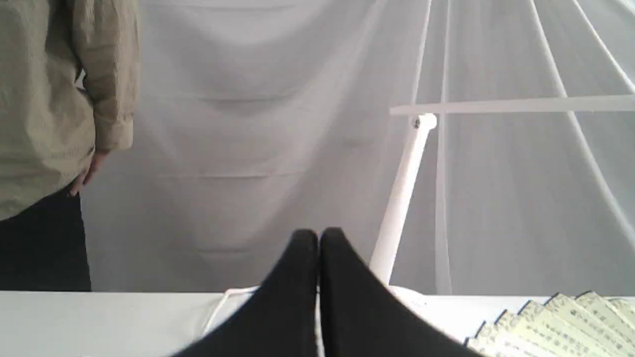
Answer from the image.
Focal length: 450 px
spatial distance the spot at pixel (361, 212) to the spot at pixel (600, 267) (meters): 0.69
camera-nearest of the spot at pixel (225, 260) and the spot at pixel (600, 267): spot at pixel (600, 267)
the spot at pixel (225, 260) / the spot at pixel (441, 166) distance (meters): 0.76
estimated 3D distance, the spot at pixel (247, 22) to the spot at pixel (203, 95) (meters): 0.28
